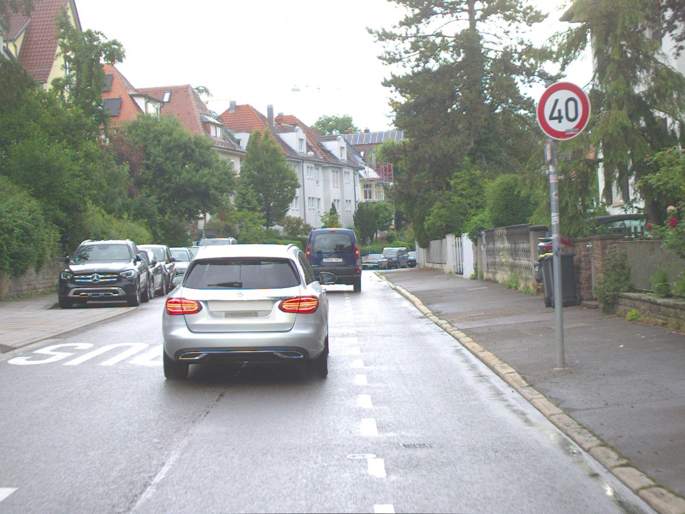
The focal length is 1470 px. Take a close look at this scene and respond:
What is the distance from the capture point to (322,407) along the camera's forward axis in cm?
1280

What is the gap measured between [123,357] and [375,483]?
9710 millimetres

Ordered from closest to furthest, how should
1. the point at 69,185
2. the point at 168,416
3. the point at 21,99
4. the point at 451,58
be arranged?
the point at 168,416, the point at 21,99, the point at 69,185, the point at 451,58

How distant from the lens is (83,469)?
9582mm

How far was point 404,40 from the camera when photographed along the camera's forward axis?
6410cm

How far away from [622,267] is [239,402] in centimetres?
952

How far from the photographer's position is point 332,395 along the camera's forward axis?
1386cm

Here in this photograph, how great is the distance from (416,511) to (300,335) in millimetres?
6583

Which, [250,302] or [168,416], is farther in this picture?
[250,302]

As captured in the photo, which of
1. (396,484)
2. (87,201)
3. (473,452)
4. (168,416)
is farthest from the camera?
(87,201)

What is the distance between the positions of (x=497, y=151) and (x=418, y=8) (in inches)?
278

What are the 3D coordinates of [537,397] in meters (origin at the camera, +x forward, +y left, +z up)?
(13.25, -1.76, -1.26)

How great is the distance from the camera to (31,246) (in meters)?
39.4

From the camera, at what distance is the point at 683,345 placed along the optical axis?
15.7 metres

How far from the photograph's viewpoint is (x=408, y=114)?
66.2 m

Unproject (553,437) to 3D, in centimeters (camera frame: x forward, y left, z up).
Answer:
(1079, -155, -132)

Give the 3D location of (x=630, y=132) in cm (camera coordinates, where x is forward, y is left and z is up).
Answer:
(2383, -468, 201)

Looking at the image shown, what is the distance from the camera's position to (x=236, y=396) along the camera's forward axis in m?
13.9

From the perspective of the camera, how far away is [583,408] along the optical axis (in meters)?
12.0

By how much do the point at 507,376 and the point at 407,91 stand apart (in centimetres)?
5095

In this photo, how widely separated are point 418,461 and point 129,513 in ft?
8.03

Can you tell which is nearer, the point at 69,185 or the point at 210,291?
the point at 210,291

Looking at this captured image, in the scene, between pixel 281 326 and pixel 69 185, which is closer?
pixel 281 326
